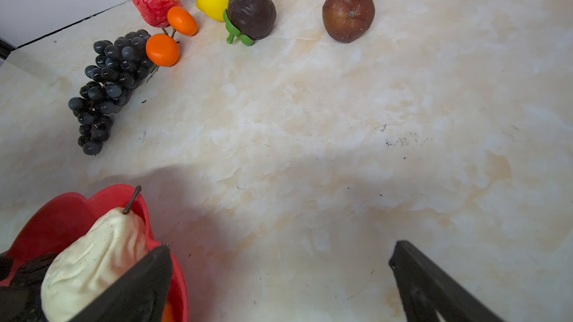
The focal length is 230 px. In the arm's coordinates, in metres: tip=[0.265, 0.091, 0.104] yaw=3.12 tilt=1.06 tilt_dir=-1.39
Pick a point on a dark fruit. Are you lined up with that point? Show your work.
Dark fruit: pixel (348, 7)
Going straight down, the gripper lands at: (325, 268)
Error right in the picture ~ 0.051 m
Error up in the picture ~ 0.204 m
Picture right, in the arm's axes = (cos(yaw), sin(yaw)) = (cos(3.12), sin(3.12)) = (-1.000, 0.022)
Picture up, in the arm's axes = (-sin(yaw), cos(yaw)) = (-0.022, -1.000)
Move = error right * picture right + error up * picture up = 0.051 * (-1.000, 0.022) + 0.204 * (-0.022, -1.000) = (-0.055, -0.203) m
Goal = tip + move = (0.265, 0.091) + (-0.055, -0.203) = (0.210, -0.112) m
Distance to move = sqrt((-0.055)**2 + (-0.203)**2) = 0.210 m
Lined up (within 0.02 m)? 0.210 >= 0.02, so no
